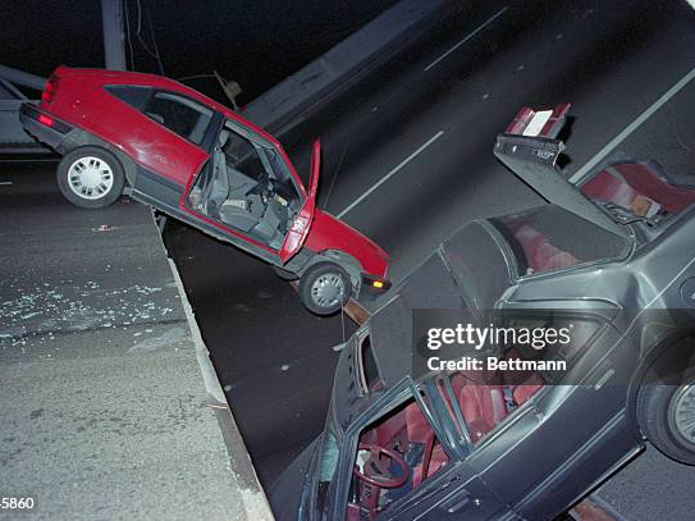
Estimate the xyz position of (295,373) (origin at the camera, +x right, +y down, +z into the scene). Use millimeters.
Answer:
(-611, 1311, 6987)

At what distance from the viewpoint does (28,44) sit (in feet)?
58.1

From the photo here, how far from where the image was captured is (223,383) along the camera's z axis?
6752 mm

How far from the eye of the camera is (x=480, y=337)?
3635 millimetres

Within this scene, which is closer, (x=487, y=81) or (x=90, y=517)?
(x=90, y=517)

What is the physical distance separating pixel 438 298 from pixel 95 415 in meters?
2.33

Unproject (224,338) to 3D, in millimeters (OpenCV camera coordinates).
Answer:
(-1552, 986, 7571)

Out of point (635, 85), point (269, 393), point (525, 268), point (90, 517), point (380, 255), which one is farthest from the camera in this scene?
point (635, 85)

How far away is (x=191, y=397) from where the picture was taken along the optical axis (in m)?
3.94

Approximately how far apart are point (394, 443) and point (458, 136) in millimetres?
8761

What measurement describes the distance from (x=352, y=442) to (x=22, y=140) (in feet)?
41.0

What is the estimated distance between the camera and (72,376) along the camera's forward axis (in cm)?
413

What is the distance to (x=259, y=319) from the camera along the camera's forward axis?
807cm

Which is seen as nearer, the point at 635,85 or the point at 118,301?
the point at 118,301

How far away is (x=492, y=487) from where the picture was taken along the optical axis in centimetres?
339

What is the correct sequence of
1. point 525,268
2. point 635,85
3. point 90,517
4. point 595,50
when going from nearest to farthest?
point 90,517 < point 525,268 < point 635,85 < point 595,50

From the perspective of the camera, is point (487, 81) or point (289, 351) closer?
point (289, 351)

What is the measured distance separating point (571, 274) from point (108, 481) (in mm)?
2886

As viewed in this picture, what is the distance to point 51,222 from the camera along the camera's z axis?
747 centimetres

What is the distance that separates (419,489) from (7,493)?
225cm

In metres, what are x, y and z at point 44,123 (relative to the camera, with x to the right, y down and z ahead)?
(-3.73, -1.68, 7.35)

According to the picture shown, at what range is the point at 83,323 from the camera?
4.91m

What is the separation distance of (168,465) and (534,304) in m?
2.33
